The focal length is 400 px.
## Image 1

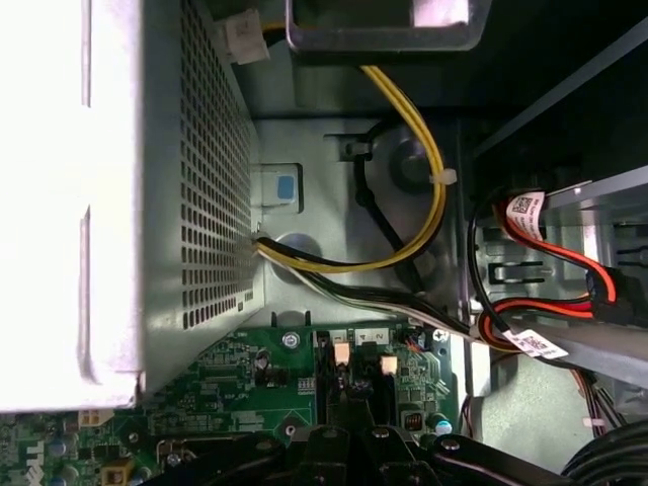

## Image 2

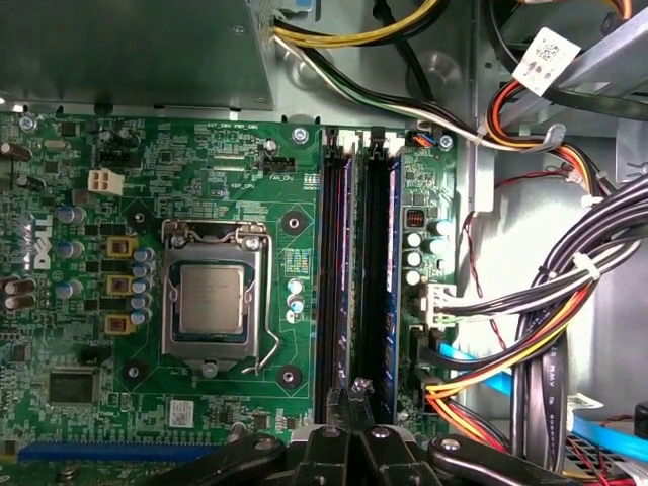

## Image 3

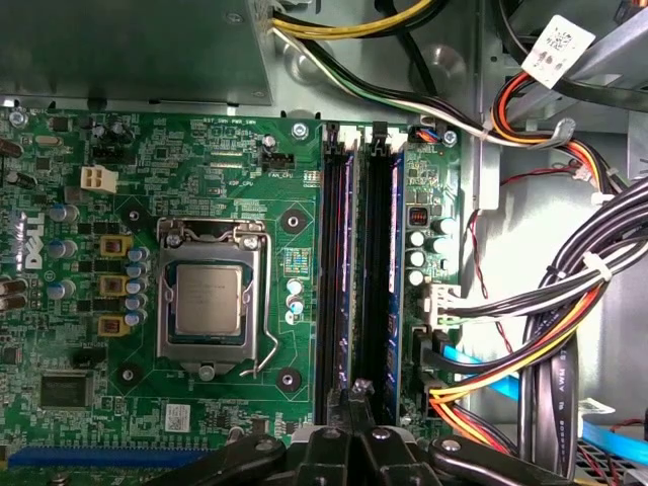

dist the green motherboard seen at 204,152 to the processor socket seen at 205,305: 0.072 metres
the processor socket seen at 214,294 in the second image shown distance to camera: 0.190 metres
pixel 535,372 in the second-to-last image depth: 0.152 metres
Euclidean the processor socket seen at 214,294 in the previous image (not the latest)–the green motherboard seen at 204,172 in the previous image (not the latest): 0.060 metres
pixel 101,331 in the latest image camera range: 0.186 metres
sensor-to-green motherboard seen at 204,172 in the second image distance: 0.196 metres
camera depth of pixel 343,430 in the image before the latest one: 0.109 metres
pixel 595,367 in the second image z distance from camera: 0.220 metres
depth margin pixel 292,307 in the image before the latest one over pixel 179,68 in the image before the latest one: 0.034 metres
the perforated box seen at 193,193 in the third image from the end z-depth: 0.086 metres
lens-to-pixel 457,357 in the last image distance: 0.167 metres
